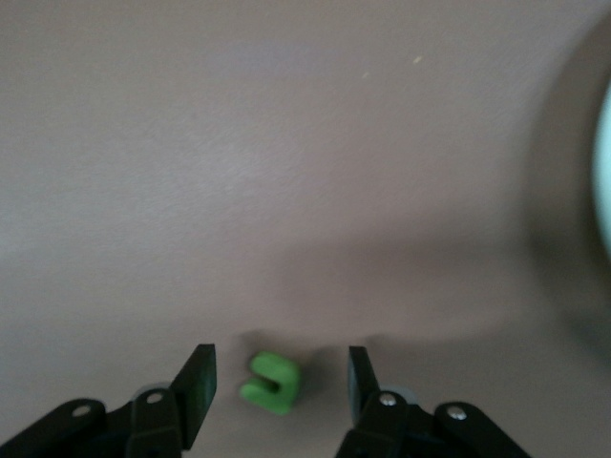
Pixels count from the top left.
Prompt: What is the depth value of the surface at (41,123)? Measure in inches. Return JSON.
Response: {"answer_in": 7.2}

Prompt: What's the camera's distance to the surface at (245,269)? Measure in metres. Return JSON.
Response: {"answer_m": 0.177}

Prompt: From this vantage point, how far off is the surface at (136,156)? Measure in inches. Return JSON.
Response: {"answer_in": 7.1}

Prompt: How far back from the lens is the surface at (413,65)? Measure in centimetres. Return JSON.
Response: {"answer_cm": 16.5}

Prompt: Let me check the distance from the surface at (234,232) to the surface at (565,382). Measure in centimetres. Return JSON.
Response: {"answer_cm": 16.6}

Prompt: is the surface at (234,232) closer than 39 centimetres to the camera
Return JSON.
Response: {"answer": true}

